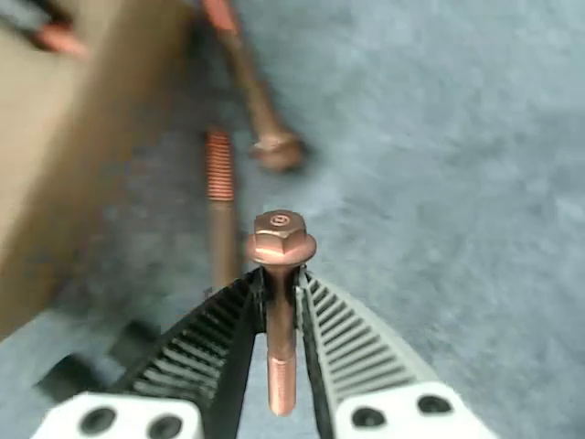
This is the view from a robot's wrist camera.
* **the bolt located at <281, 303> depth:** 12.1 cm.
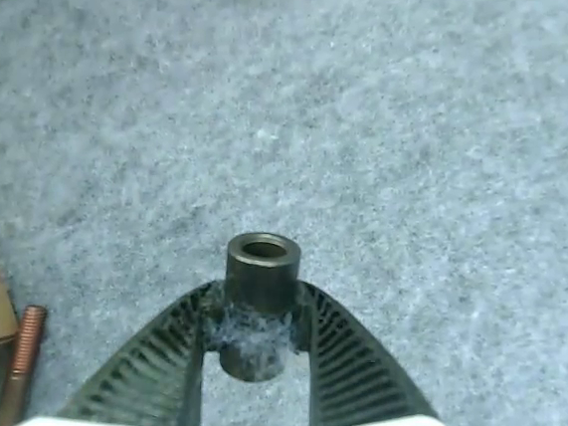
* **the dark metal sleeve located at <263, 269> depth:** 10.3 cm.
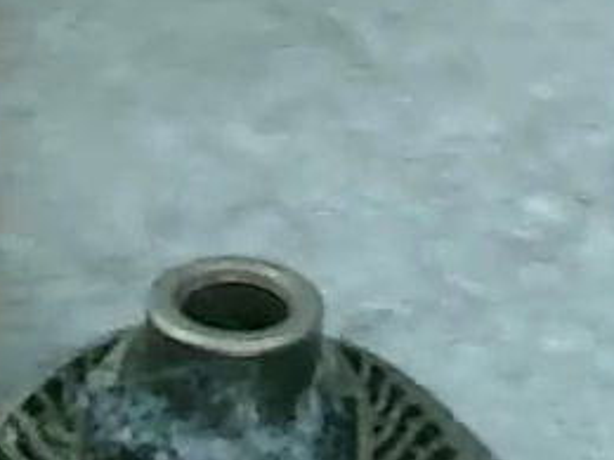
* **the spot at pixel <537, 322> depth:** 21.9 cm.
